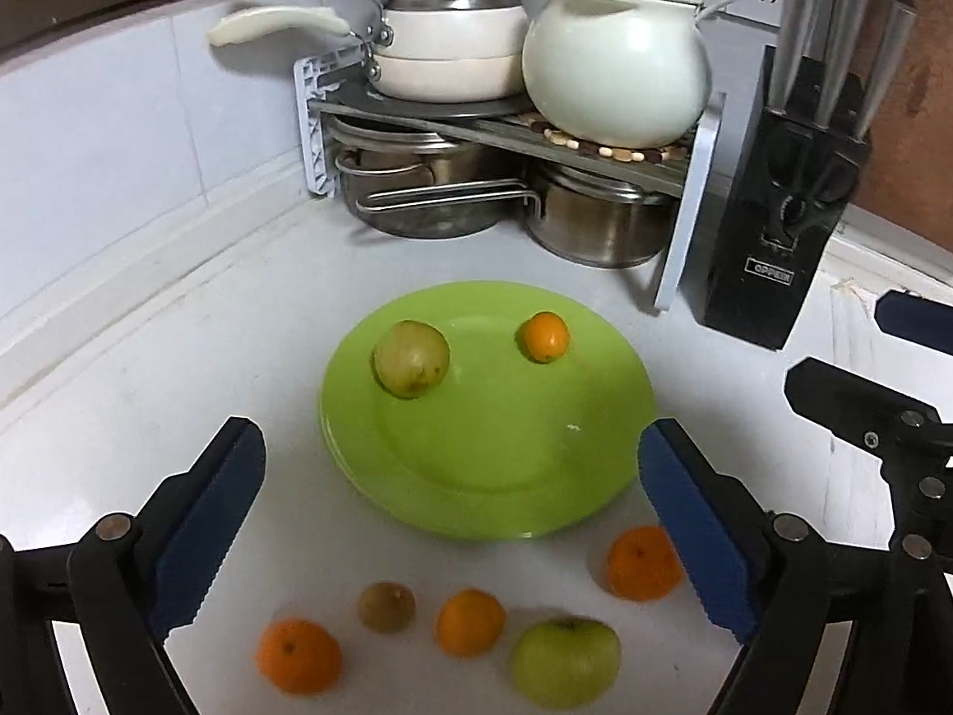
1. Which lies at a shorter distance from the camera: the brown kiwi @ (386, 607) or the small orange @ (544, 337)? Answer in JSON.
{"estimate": "brown kiwi"}
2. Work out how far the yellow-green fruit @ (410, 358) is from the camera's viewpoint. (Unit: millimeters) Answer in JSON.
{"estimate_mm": 313}
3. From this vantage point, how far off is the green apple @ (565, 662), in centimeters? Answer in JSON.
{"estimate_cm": 16.5}
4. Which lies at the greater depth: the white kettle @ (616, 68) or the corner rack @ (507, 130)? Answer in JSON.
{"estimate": "corner rack"}
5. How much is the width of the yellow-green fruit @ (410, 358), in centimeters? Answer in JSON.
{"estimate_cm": 5.2}
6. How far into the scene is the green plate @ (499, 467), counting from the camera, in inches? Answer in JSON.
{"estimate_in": 11.5}
